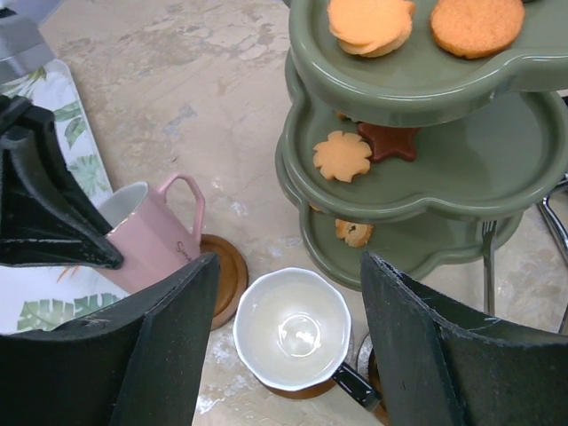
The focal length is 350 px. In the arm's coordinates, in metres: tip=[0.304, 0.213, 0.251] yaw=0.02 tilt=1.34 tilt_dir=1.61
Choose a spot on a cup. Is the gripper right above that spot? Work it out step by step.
Cup: pixel (293, 319)
Spot straight below the gripper: (309, 317)
Offset right in the image ≈ -0.012 m
Offset up in the image ≈ -0.001 m
Image right, in the arm's axes = (cos(yaw), sin(yaw)) = (cos(0.02), sin(0.02)) = (1.000, 0.020)
Image up, in the arm's axes = (-sin(yaw), cos(yaw)) = (-0.020, 1.000)
Move = offset right * image right + offset up * image up = -0.012 * (1.000, 0.020) + (-0.001) * (-0.020, 1.000) = (-0.012, -0.001) m
Goal = tip + move = (0.304, 0.213) + (-0.012, -0.001) = (0.292, 0.212) m
Distance to move = sqrt((-0.012)^2 + (-0.001)^2) = 0.012 m
Lined up (within 0.02 m)? 0.012 < 0.02, so yes
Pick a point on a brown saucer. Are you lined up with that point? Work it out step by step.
Brown saucer: pixel (233, 283)
Spot straight below the gripper: (309, 317)
Offset right in the image ≈ -0.086 m
Offset up in the image ≈ 0.056 m
Image right, in the arm's axes = (cos(yaw), sin(yaw)) = (cos(0.02), sin(0.02)) = (1.000, 0.020)
Image up, in the arm's axes = (-sin(yaw), cos(yaw)) = (-0.020, 1.000)
Move = offset right * image right + offset up * image up = -0.086 * (1.000, 0.020) + 0.056 * (-0.020, 1.000) = (-0.087, 0.054) m
Goal = tip + move = (0.304, 0.213) + (-0.087, 0.054) = (0.217, 0.267) m
Distance to move = sqrt((-0.087)^2 + 0.054^2) = 0.102 m
Lined up (within 0.02 m)? 0.102 >= 0.02, so no
